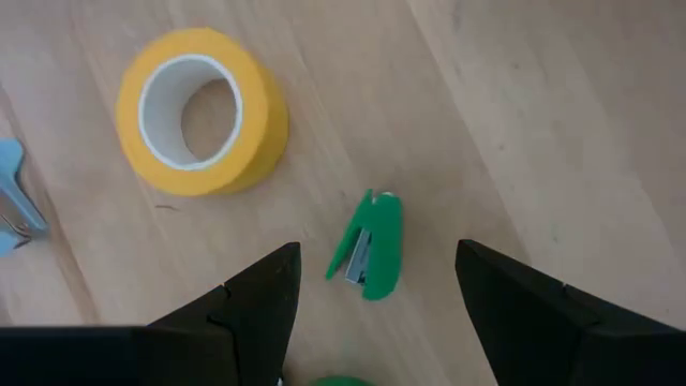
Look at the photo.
Measure how far the point at (405, 346) and the small green stapler at (369, 246) are from each other. Measure in cm. Tell me briefly.
Answer: Somewhere around 4.7 cm.
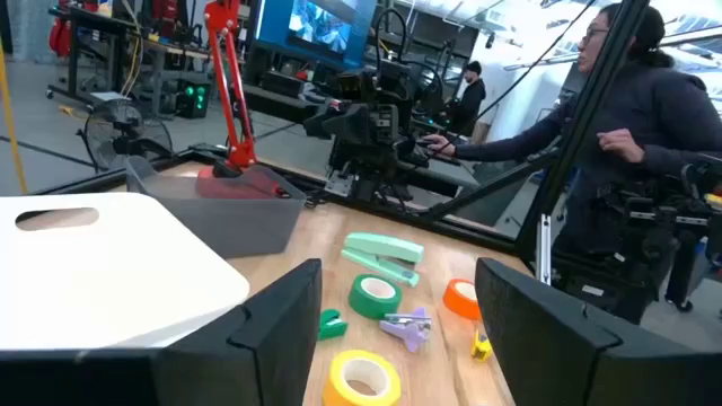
Measure how far the point at (310, 78) and the point at (704, 44) are from each other. Measure in cm. Tell me briefly.
Answer: Somewhere around 451.3 cm.
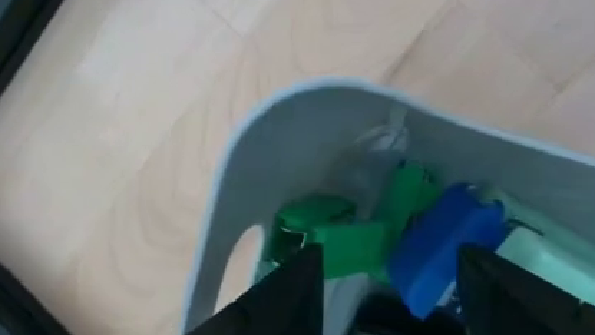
Measure how far the stapler at (442, 245) and the point at (174, 279) are from each other. Measure in cm. Tell me briefly.
Answer: Somewhere around 11.7 cm.
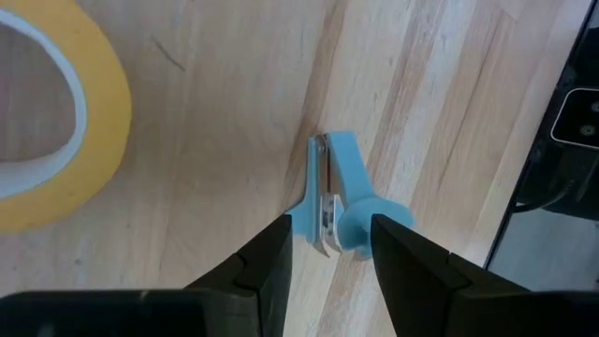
Measure how far the light-blue staple remover at (334, 191) and the point at (188, 153) are from each other. Measure in cm. Tell me briefly.
Answer: Somewhere around 5.8 cm.
